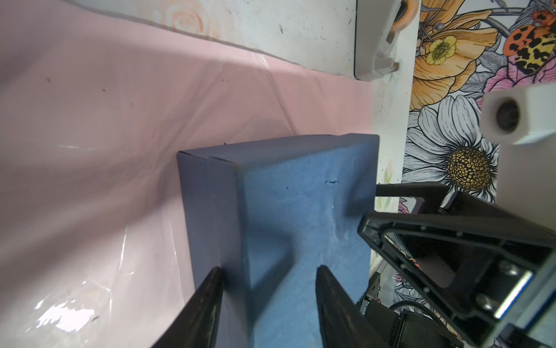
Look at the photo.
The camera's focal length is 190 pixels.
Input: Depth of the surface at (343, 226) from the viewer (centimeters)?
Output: From the lens, the surface at (343, 226) is about 13.3cm away.
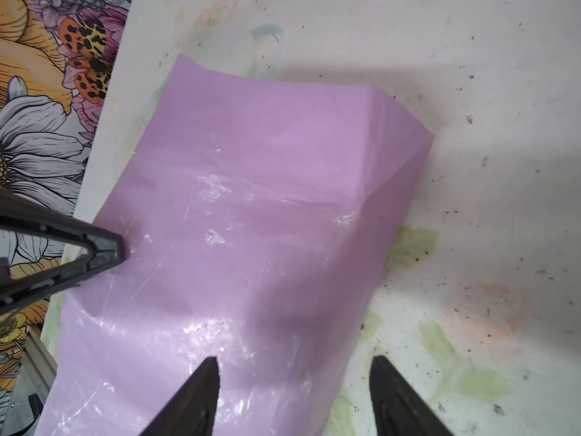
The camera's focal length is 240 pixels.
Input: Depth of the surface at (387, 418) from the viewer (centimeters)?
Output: From the lens, the surface at (387, 418) is about 7.4cm away.
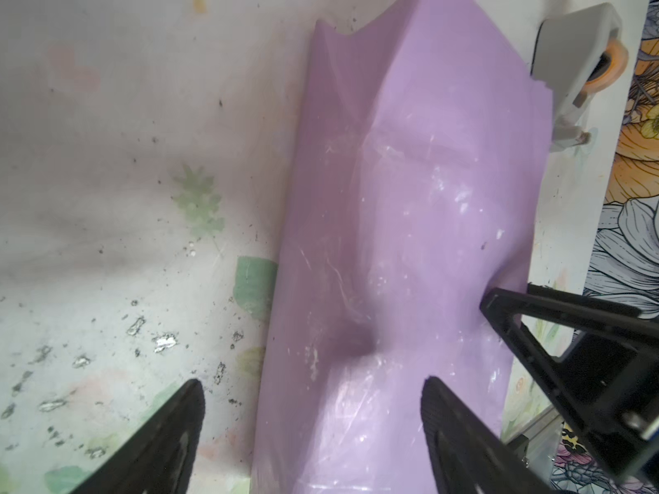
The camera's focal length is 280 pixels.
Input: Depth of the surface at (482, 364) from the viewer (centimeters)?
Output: From the lens, the surface at (482, 364) is about 16.9cm away.
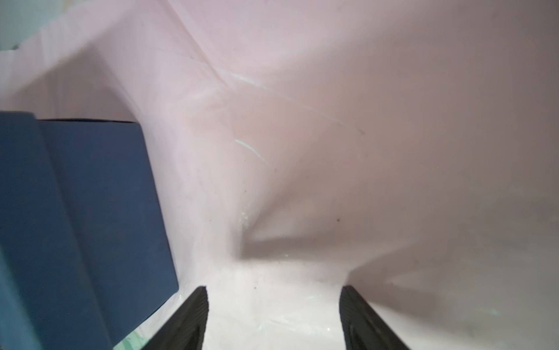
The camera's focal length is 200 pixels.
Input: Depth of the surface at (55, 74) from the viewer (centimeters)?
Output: From the lens, the surface at (55, 74) is about 16.5cm away.
